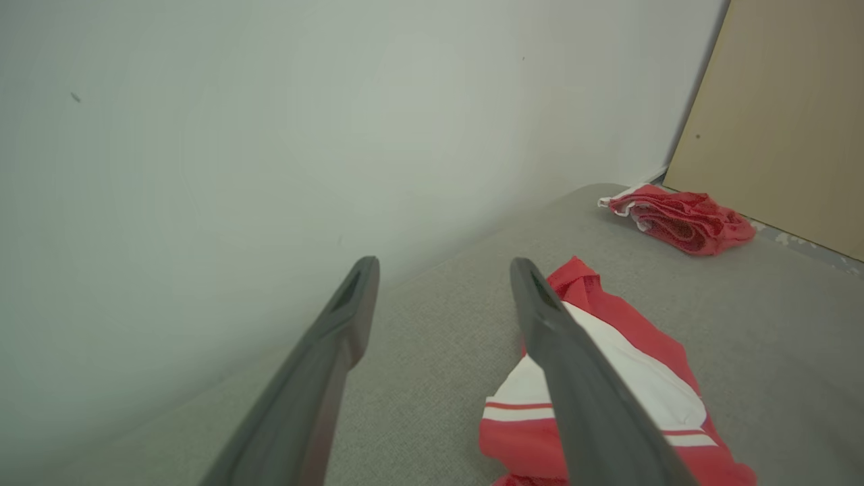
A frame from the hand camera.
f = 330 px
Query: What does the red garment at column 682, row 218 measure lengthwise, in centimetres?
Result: 15.5 cm
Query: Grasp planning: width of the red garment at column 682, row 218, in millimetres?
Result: 69 mm
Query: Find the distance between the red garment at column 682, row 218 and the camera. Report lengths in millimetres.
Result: 407 mm
